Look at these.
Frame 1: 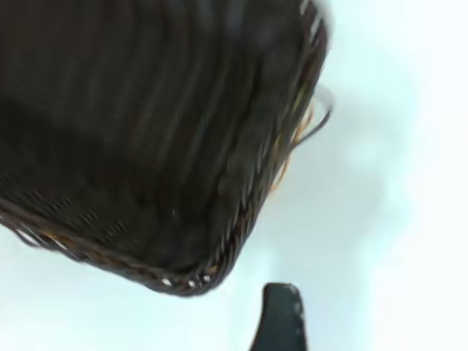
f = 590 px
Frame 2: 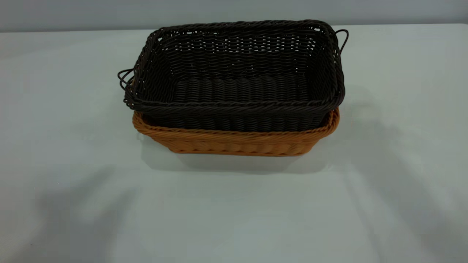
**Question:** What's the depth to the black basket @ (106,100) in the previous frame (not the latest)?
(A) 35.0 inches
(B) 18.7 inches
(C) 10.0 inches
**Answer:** B

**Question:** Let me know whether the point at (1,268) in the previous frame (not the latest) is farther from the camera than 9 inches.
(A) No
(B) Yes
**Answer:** B

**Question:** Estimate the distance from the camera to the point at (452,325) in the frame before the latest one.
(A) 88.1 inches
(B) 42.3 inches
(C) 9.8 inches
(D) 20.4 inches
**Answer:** D

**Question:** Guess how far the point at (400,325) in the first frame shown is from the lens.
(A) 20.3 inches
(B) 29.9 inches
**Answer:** A

